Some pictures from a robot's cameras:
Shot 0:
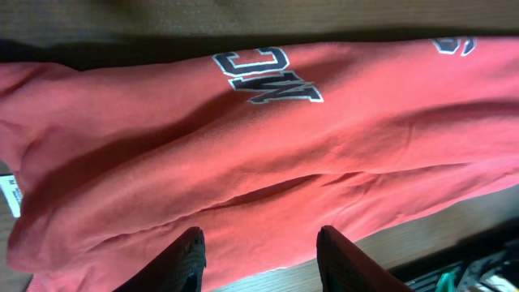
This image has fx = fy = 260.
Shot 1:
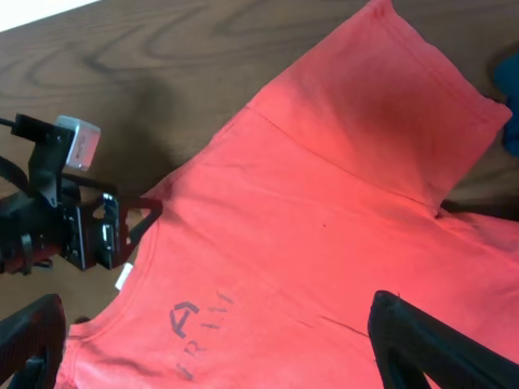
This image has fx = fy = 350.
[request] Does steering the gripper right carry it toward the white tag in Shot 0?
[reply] no
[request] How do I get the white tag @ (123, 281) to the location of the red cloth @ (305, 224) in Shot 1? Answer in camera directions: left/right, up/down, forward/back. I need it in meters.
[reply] right: 0.203 m, up: 0.072 m and back: 0.053 m
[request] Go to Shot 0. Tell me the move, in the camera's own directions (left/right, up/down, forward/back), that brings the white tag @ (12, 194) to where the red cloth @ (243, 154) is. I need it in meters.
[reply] right: 0.147 m, up: 0.026 m and back: 0.028 m
